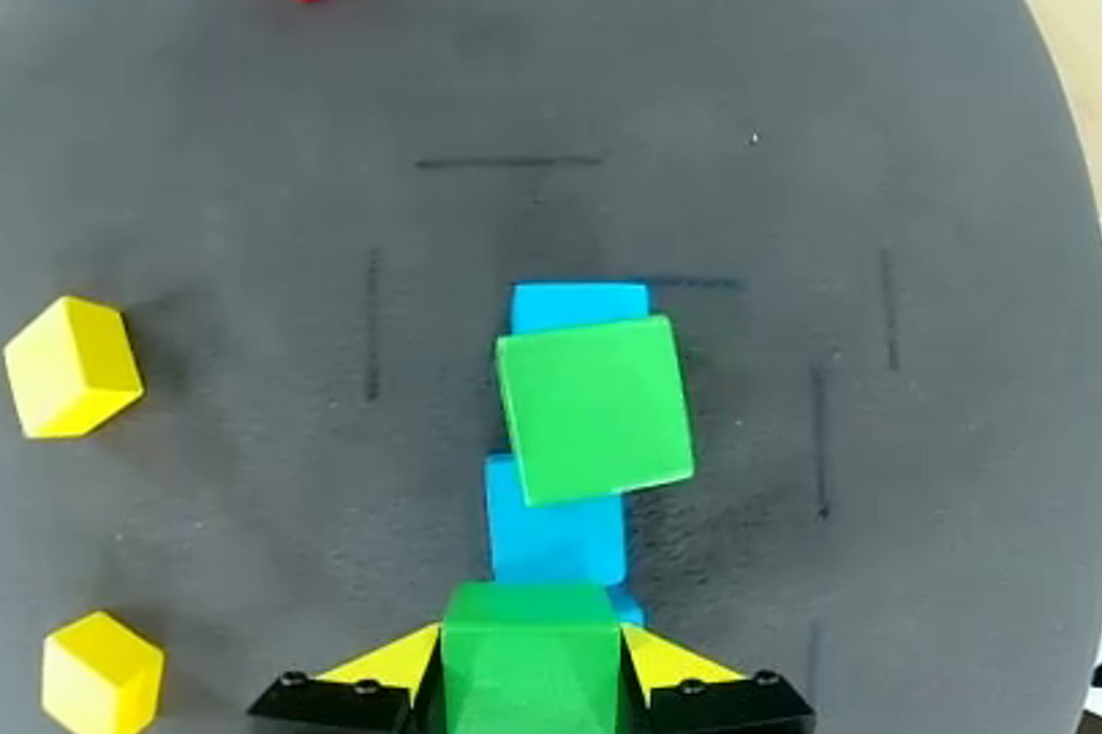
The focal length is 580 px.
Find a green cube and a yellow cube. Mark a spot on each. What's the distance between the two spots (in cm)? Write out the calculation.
Green cube: pixel (591, 390), depth ≈ 9.6 cm
Yellow cube: pixel (72, 360), depth ≈ 11.1 cm
Difference in the image plane ≈ 13.3 cm
Depth difference = 11.1 - 9.6 = 1.5 cm
Distance = √(difference in the image plane² + depth difference²) = √(13.3² + 1.5²) = 13.4 cm
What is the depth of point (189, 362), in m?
0.143
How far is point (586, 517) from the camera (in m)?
0.124
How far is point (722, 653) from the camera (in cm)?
15.8
